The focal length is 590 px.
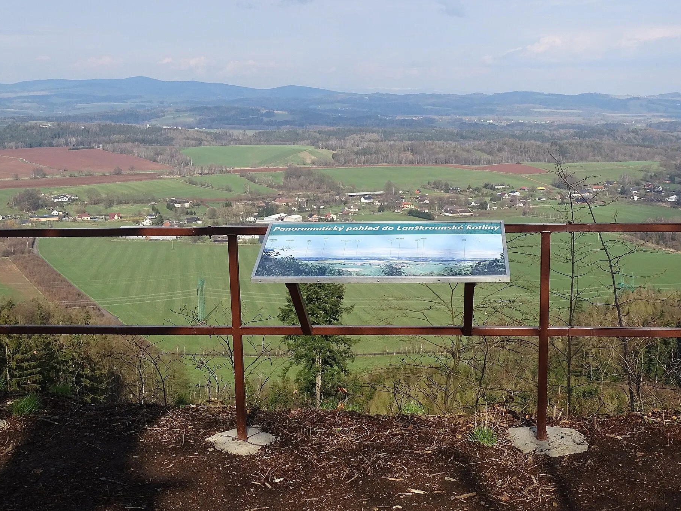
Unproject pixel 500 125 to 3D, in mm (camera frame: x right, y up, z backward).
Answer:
(20457, 16520, -75296)

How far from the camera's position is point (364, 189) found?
42770 mm

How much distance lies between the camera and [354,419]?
410cm

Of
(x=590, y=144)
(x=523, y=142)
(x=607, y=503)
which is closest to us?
(x=607, y=503)

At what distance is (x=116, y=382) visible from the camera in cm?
1269

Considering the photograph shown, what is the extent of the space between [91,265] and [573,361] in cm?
2680

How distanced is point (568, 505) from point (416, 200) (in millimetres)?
29703

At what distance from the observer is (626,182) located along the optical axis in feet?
87.3

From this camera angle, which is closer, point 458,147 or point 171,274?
point 171,274

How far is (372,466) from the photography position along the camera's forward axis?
3.41 m

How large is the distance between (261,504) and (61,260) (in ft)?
98.5

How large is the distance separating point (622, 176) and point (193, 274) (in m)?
20.9

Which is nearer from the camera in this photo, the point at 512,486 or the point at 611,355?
the point at 512,486

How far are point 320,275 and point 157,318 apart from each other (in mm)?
19610

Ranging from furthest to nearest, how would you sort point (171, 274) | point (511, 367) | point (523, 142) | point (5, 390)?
point (523, 142), point (171, 274), point (511, 367), point (5, 390)

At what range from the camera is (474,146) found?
53.8 m

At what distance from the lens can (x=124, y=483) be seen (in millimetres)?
3260

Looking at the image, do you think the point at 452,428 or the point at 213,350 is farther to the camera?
the point at 213,350

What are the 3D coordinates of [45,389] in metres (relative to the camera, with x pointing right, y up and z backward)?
(-3.55, -1.60, -7.12)

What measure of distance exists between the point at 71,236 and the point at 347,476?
7.07ft

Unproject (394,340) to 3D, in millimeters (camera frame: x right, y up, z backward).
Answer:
(1399, -2191, -15178)

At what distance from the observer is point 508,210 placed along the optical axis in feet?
77.7

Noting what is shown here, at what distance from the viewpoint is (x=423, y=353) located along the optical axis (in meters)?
7.29
